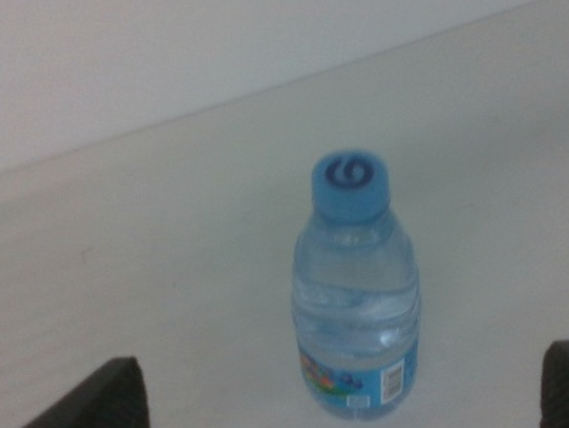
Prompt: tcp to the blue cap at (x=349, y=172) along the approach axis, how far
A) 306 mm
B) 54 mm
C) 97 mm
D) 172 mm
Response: D) 172 mm

